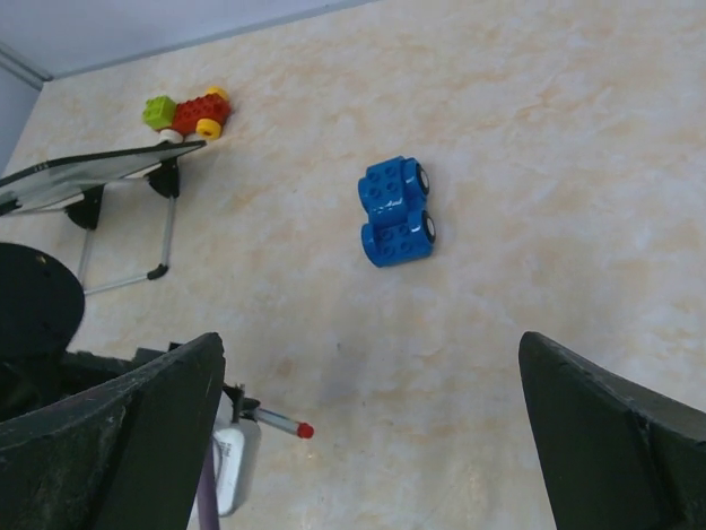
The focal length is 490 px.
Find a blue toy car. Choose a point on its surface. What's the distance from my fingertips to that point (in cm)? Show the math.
Where the fingertips would meet: pixel (372, 342), depth ≈ 14.9 cm
Blue toy car: pixel (393, 185), depth ≈ 41.3 cm
Ahead = object depth − fingertip depth = 41.3 − 14.9 = 26.4 cm
Right of the fingertips ≈ 1.1 cm
Down from the fingertips ≈ -9.5 cm
Distance = √(ahead² + right² + down²) = √(26.4² + 1.1² + (-9.5)²) = 28.1 cm
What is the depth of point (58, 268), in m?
0.215
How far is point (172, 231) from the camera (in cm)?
57.7
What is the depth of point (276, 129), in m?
0.560
